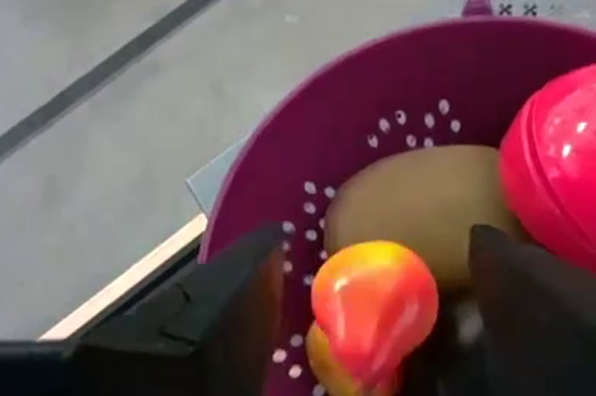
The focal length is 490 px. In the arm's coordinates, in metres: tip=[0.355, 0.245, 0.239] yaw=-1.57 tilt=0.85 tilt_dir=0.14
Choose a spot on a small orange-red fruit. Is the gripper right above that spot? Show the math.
Small orange-red fruit: at (373, 308)
Where the gripper would land: (381, 256)
Gap right in the picture ≈ -0.003 m
Gap up in the picture ≈ -0.012 m
Picture right, in the arm's axes = (cos(yaw), sin(yaw)) = (cos(-1.57), sin(-1.57)) = (0.001, -1.000)
Picture up, in the arm's axes = (-sin(yaw), cos(yaw)) = (1.000, 0.001)
Move = gap right · picture right + gap up · picture up = -0.003 · (0.001, -1.000) + (-0.012) · (1.000, 0.001) = (-0.012, 0.003) m
Goal = tip + move = (0.355, 0.245) + (-0.012, 0.003) = (0.343, 0.248) m
Distance to move = √((-0.012)² + 0.003²) = 0.012 m
Lined up (within 0.02 m)? 0.012 < 0.02, so yes
